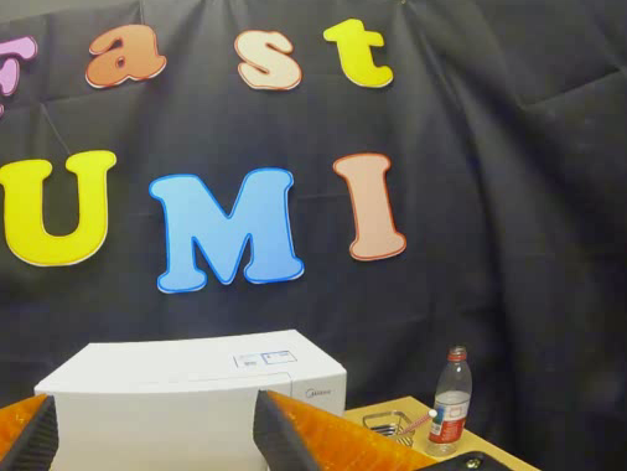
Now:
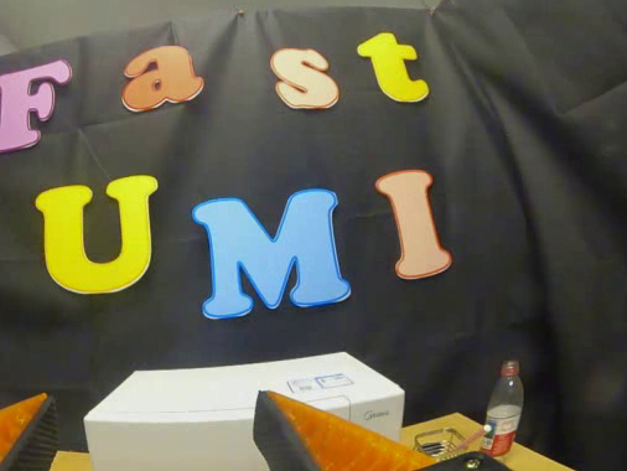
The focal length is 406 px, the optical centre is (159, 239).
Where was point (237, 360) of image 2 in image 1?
[188, 334]
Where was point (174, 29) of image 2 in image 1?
[141, 8]
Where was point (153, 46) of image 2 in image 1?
[119, 24]
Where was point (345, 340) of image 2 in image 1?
[295, 318]
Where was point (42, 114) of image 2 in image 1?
[6, 89]
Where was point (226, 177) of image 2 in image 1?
[184, 155]
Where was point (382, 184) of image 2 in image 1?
[339, 166]
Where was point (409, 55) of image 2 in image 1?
[376, 41]
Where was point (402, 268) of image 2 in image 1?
[356, 249]
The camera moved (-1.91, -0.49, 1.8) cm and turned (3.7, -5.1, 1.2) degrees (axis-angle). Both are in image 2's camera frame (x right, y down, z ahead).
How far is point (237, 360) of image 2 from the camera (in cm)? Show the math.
Same point in image 1: (188, 334)
Lens distortion: too large to triangulate
Depth ≈ 83.5 cm
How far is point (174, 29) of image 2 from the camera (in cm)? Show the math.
Same point in image 1: (141, 8)
Lens distortion: too large to triangulate
Depth ≈ 109.2 cm
